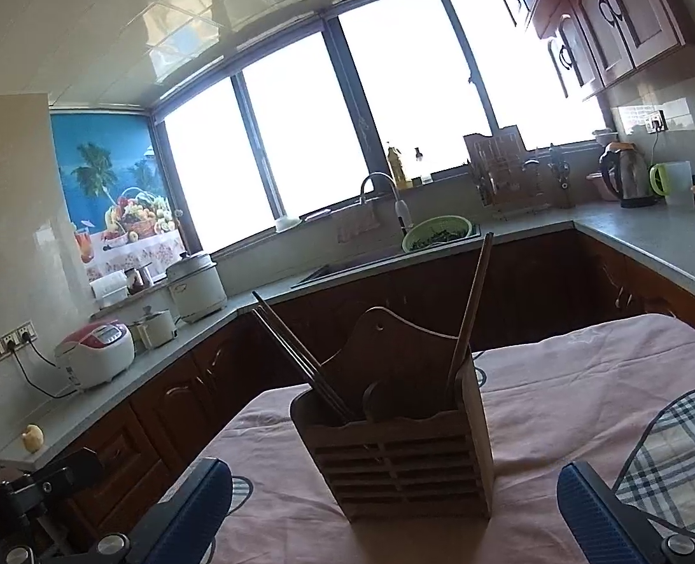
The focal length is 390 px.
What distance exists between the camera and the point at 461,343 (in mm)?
294

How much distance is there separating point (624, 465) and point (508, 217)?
1535 millimetres

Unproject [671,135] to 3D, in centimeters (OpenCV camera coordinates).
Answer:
(124.9, -67.1, 109.2)

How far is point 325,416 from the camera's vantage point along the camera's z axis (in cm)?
33.8

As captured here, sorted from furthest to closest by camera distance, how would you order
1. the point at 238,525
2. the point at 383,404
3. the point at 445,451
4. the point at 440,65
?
the point at 440,65, the point at 238,525, the point at 383,404, the point at 445,451

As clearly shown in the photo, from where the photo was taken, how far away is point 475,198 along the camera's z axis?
1810 mm

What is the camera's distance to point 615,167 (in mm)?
1188

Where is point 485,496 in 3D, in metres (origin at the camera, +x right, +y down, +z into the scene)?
(0.112, 0.174, 0.272)

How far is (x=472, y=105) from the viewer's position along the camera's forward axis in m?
1.901

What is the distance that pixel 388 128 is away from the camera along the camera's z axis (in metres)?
2.069

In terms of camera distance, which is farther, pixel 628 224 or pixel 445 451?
pixel 628 224

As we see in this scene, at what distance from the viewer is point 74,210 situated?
66.99 inches

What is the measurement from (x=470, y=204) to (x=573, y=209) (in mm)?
523

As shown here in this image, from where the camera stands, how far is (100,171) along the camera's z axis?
1.926 meters

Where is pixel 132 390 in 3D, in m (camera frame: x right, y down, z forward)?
(-0.703, 0.315, 1.095)

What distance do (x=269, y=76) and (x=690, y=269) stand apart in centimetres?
238.7

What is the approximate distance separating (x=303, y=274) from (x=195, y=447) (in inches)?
41.69

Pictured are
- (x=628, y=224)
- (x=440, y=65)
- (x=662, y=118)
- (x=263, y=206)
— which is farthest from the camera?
(x=263, y=206)

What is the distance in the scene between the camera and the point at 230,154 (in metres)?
2.382

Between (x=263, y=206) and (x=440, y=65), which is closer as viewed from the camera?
(x=440, y=65)

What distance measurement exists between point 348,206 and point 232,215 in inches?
32.32

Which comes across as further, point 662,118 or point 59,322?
point 59,322

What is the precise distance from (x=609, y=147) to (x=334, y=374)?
5.713 feet
